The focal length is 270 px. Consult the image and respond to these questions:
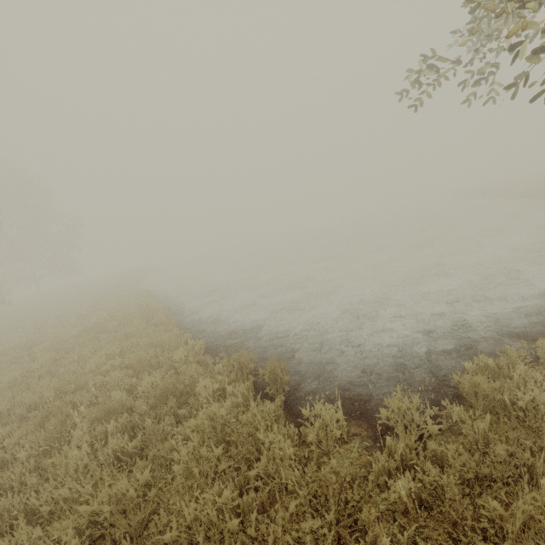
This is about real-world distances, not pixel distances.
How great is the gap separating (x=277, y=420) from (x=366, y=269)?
33.4 ft

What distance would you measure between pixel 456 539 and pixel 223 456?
8.05ft

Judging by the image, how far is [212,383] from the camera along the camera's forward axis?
5180mm

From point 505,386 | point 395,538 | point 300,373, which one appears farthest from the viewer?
point 300,373

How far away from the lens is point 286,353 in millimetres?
6203

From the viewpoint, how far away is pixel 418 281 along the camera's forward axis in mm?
9508

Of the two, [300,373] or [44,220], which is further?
[44,220]

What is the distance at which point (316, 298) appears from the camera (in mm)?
9953

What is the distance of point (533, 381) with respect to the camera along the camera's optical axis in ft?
10.5

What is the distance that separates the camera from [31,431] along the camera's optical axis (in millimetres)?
4820

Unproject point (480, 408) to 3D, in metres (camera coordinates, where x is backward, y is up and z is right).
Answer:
(-3.42, -1.70, 2.61)

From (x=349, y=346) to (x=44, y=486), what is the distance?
5.28 metres

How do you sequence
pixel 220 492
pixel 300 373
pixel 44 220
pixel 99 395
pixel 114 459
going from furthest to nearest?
pixel 44 220 → pixel 99 395 → pixel 300 373 → pixel 114 459 → pixel 220 492

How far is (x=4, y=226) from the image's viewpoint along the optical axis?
31.4 m

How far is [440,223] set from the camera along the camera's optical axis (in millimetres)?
22625

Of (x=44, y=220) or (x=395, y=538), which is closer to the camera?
(x=395, y=538)

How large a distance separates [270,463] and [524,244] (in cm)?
1313

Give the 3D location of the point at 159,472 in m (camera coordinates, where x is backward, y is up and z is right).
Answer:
(-3.54, -2.59, -1.46)

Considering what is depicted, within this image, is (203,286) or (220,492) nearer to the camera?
(220,492)

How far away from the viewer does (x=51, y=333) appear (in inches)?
450

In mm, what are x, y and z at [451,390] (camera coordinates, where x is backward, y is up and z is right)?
(-3965, -1716, 2608)
